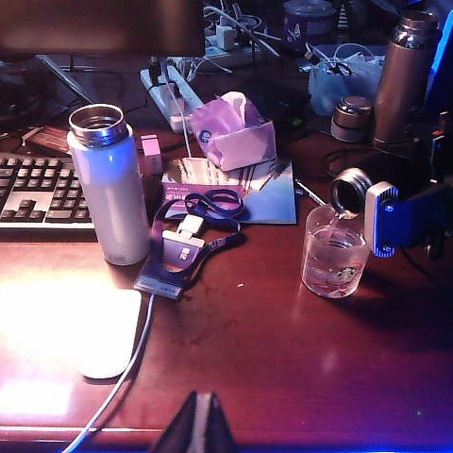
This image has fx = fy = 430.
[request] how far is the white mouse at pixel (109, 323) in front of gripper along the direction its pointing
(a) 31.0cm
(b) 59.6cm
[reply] (a) 31.0cm
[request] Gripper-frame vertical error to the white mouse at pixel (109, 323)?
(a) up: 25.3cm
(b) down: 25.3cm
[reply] (b) down: 25.3cm
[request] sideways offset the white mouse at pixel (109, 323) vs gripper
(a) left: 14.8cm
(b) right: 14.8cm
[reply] (a) left: 14.8cm
